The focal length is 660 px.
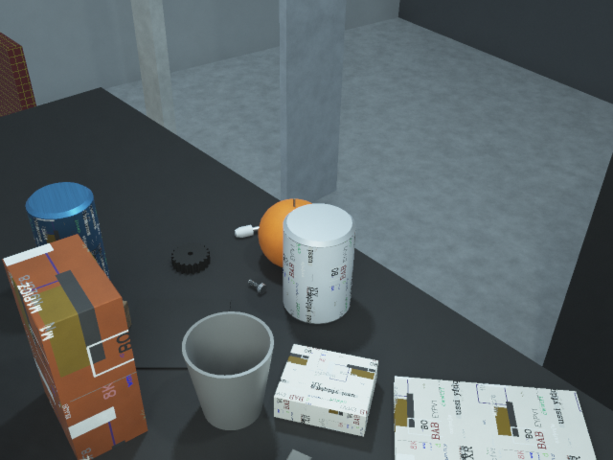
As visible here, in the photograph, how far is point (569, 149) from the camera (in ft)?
9.791

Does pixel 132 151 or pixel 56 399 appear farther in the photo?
pixel 132 151

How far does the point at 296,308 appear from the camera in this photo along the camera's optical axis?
69.5cm

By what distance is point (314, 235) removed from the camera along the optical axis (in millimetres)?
647

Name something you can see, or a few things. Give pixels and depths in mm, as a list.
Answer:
- can (318, 263): 650 mm
- cup (226, 356): 616 mm

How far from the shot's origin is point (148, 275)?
0.764 m

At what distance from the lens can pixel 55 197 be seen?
67.1 centimetres

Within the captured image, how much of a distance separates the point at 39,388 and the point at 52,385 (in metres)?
0.114

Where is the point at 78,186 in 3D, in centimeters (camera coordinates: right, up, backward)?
(-23.8, 4.5, -68.9)

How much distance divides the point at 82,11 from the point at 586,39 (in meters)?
2.514

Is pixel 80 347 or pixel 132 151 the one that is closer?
pixel 80 347

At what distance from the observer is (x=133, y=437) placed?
0.583 meters

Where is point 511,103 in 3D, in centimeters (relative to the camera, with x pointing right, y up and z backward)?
(104.8, 64.7, -337.4)

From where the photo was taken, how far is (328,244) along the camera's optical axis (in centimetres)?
64.0

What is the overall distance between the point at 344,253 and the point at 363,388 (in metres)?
0.134

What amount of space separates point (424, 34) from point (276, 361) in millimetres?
3852

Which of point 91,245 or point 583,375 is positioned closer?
point 91,245

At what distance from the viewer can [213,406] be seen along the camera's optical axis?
570 mm
